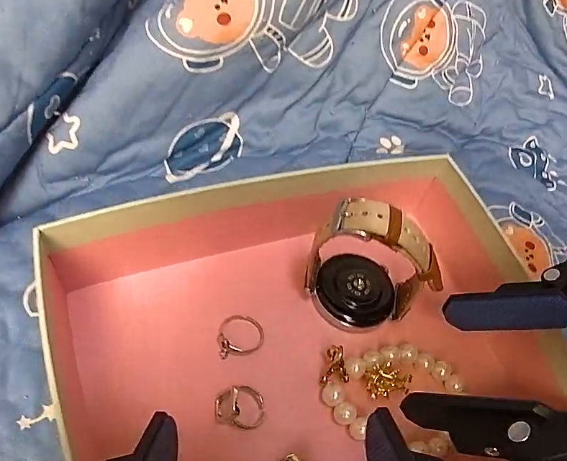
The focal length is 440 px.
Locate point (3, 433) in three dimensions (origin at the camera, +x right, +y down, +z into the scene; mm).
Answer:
(-112, 76, 136)

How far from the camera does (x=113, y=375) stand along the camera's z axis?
166 mm

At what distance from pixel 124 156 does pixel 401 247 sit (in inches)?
5.96

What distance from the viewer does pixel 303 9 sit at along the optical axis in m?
0.218

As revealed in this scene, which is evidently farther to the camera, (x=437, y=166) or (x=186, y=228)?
(x=437, y=166)

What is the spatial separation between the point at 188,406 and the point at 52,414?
0.057 m

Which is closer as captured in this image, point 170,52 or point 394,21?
point 170,52

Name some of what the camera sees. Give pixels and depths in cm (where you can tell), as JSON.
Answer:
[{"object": "blue quilt", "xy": [203, 36], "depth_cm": 20.7}, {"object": "pink box", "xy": [52, 281]}, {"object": "watch", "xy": [365, 270], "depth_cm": 21.1}]

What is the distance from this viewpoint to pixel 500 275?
19.5cm

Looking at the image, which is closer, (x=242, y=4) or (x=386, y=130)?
(x=242, y=4)

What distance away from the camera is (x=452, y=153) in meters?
0.297

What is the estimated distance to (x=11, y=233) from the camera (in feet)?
0.630

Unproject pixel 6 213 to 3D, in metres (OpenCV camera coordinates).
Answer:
(-0.143, -0.014, 0.198)

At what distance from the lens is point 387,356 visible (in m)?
0.189

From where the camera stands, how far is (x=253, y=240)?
0.213 m

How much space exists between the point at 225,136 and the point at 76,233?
4.61 inches

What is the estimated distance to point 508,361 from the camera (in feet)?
0.644

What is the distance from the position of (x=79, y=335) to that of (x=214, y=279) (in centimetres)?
6.7
